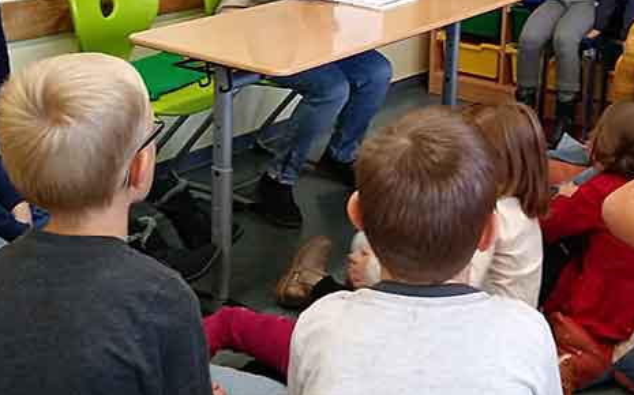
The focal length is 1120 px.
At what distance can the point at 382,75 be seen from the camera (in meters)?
3.87

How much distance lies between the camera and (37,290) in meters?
1.38

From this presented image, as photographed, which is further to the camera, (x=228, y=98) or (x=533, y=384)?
(x=228, y=98)

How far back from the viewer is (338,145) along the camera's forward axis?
3996 mm

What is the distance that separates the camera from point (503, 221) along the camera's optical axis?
7.39ft

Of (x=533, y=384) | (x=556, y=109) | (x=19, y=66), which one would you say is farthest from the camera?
(x=556, y=109)

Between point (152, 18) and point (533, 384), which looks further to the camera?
point (152, 18)

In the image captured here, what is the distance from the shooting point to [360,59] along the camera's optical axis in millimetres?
3870

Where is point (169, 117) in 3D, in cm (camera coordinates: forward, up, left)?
(381, 27, 49)

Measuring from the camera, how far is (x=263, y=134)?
4.37 m

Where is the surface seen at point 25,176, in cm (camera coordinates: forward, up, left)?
(144, 3, 36)

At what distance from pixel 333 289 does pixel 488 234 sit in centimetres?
138

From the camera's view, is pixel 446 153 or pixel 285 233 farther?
pixel 285 233

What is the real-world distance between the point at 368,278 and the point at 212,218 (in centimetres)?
120

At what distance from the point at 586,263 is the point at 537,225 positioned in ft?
1.31

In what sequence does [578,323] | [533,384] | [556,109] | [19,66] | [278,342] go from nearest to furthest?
[533,384]
[278,342]
[578,323]
[19,66]
[556,109]

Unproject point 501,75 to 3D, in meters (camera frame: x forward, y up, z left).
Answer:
(5.08, 0.56, -0.85)

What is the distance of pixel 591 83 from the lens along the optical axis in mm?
4483

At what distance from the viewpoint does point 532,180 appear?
229 cm

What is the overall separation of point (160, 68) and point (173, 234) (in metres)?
0.57

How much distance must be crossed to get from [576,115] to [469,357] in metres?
3.72

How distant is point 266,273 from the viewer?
336cm

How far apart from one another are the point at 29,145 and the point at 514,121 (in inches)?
44.3
